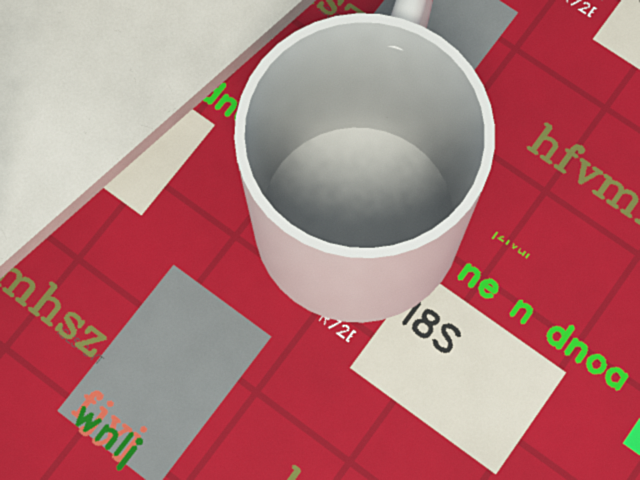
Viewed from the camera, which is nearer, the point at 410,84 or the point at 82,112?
the point at 410,84

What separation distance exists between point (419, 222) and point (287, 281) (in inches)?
2.37

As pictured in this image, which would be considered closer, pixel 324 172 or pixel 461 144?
pixel 461 144

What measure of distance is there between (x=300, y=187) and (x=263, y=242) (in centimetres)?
5.6

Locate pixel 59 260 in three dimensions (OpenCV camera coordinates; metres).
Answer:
(-0.098, 0.008, 0.443)

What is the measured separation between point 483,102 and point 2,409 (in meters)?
0.208

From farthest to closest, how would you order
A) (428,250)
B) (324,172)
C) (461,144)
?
(324,172) → (461,144) → (428,250)

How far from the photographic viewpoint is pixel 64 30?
457mm

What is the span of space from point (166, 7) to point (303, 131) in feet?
0.252

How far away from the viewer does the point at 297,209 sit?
0.443m

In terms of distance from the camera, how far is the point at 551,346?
1.419 feet

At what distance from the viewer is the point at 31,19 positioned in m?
0.458

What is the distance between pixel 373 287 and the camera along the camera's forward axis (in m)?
0.381

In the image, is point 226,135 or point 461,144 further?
point 226,135

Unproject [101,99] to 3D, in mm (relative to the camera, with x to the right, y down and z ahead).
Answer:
(-84, -54, 449)

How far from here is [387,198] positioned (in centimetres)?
44.4

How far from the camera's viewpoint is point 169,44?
455mm

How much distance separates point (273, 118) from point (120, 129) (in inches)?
2.97

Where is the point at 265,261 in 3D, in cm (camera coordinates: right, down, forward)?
(-2.0, 0.8, 42.7)

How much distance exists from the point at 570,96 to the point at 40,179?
0.207 meters

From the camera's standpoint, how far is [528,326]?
435mm

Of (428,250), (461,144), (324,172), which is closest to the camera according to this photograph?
(428,250)

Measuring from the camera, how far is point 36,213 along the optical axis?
43.7 cm
